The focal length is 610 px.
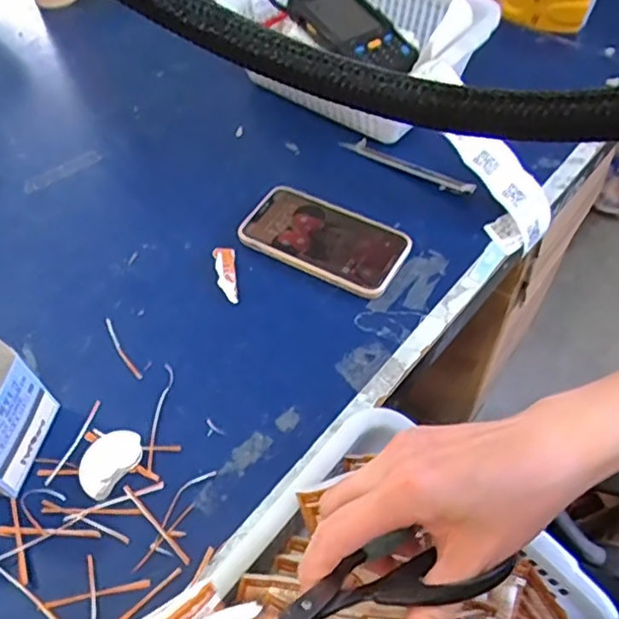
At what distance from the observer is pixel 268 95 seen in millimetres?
717

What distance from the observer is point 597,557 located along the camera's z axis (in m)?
0.661

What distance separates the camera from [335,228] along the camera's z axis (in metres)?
0.577

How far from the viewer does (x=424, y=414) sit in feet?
3.900

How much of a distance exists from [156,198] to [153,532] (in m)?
0.341

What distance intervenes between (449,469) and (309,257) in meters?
0.302

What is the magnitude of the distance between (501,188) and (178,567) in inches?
16.55

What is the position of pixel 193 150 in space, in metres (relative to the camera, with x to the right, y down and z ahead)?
(-0.129, -0.176, 0.681)

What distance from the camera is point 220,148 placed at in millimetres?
680

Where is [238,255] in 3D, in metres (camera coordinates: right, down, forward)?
(-0.066, -0.050, 0.573)

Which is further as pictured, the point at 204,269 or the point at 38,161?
the point at 38,161

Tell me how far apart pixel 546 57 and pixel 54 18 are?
68.9cm

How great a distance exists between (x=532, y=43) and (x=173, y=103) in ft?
1.525

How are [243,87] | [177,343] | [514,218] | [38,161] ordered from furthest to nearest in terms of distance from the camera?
1. [243,87]
2. [38,161]
3. [514,218]
4. [177,343]

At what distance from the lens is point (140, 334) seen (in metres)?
0.528

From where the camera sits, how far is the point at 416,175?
0.627 meters

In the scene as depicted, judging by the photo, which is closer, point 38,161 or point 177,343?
point 177,343

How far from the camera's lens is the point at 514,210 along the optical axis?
573mm

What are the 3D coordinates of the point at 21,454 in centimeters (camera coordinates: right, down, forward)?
(-21.0, 10.6, 44.9)

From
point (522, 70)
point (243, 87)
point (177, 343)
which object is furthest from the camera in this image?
point (522, 70)

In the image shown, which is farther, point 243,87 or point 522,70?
point 522,70

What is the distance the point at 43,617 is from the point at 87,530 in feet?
0.189

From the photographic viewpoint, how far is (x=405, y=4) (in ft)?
2.327
